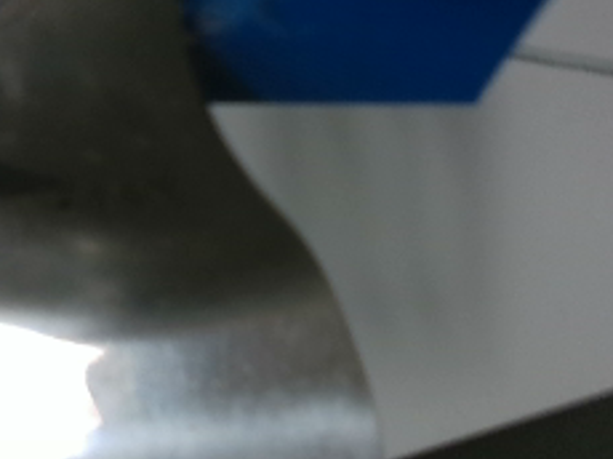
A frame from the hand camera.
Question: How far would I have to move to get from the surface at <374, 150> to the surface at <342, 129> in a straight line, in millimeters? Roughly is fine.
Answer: Approximately 8 millimetres.

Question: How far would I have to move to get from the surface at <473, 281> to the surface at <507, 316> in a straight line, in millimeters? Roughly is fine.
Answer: Approximately 15 millimetres.

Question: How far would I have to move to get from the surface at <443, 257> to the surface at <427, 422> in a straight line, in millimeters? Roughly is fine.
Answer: Approximately 54 millimetres.

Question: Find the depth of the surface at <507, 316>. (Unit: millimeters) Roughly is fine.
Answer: Approximately 192 millimetres.

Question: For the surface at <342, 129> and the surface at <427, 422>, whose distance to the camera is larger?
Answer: The surface at <427, 422>.

